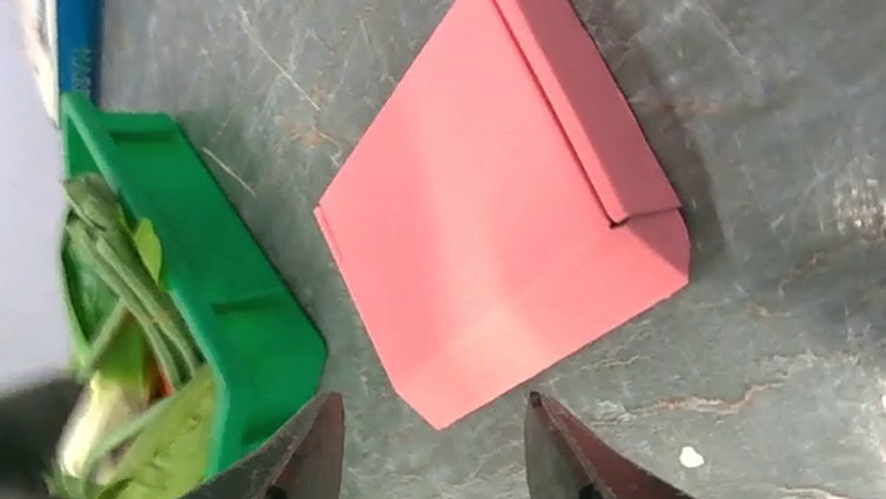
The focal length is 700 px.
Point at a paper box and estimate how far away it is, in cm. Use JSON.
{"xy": [500, 198], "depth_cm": 19.7}
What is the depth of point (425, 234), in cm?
22.6
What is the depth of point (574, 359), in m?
0.225
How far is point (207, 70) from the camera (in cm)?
39.2
